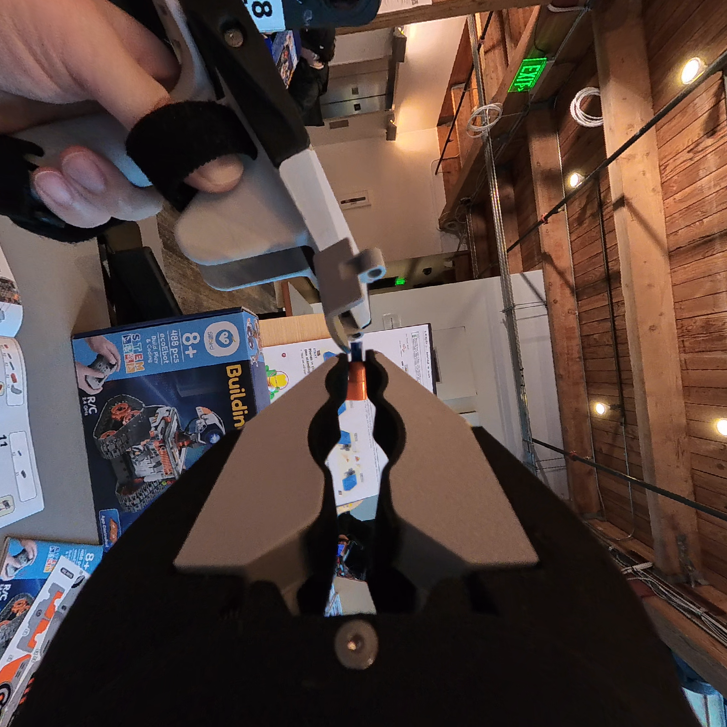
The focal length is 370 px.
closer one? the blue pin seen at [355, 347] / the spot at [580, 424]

The blue pin seen at [355, 347]

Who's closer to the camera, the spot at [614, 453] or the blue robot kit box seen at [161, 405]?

The blue robot kit box seen at [161, 405]

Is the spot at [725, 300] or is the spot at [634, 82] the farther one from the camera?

The spot at [634, 82]

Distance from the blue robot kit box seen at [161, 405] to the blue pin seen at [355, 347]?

About 0.40 metres

